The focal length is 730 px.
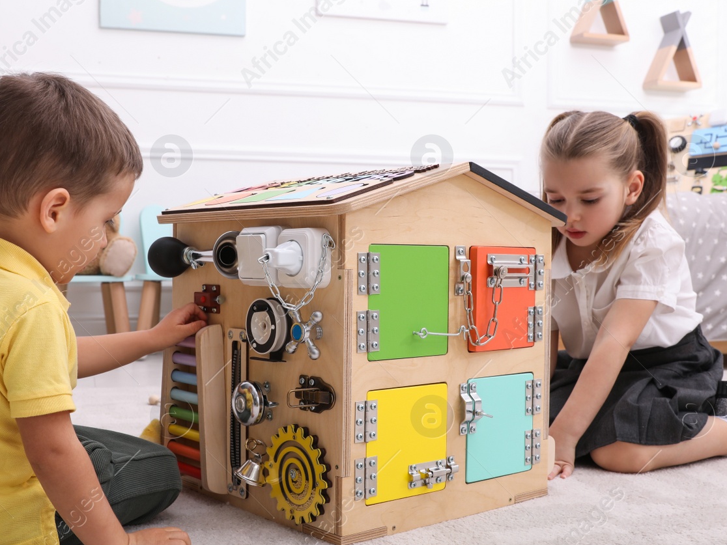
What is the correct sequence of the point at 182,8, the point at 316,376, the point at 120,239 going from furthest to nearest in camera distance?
the point at 182,8 → the point at 120,239 → the point at 316,376

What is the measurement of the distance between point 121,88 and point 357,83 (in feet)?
2.79

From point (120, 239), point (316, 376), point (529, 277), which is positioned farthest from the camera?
point (120, 239)

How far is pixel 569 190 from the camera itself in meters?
1.24

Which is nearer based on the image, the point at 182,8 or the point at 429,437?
the point at 429,437

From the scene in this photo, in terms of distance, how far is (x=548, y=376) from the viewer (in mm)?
1029

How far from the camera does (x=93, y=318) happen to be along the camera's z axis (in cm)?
247

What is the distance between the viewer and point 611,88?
312 cm

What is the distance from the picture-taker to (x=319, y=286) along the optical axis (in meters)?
0.81

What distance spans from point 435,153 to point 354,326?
211 centimetres

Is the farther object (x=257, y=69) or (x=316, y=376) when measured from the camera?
(x=257, y=69)

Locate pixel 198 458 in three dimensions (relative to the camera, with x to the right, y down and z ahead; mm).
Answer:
(-222, 250, 959)

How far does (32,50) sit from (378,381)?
206 cm

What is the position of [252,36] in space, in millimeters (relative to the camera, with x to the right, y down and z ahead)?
(-396, -838, 2581)

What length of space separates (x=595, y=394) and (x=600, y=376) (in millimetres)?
30

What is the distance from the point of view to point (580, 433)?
1.15m

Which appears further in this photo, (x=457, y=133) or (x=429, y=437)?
(x=457, y=133)

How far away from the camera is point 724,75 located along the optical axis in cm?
334

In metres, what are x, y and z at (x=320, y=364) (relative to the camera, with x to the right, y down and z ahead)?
(-0.05, 0.10, 0.82)

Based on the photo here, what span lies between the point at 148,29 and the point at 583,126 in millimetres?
1751

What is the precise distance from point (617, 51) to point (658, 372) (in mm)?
2217

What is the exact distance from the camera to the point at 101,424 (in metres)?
1.34

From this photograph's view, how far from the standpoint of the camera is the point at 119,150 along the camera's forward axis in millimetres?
737
